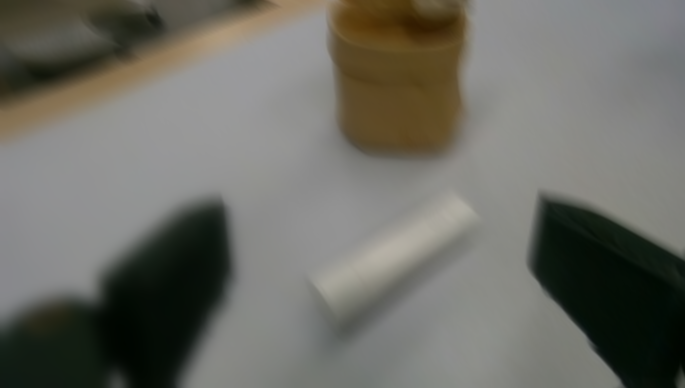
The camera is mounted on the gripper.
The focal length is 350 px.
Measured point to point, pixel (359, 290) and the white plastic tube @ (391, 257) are 0.022 metres apart.
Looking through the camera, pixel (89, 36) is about 1.406 metres away.
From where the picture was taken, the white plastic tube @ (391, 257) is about 0.162 metres away.
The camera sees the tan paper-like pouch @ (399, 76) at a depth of 0.186 metres.
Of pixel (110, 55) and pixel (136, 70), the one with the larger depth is pixel (110, 55).
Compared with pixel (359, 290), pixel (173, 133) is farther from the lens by 0.105 metres.
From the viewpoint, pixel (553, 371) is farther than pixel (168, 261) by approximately 0.081 metres.
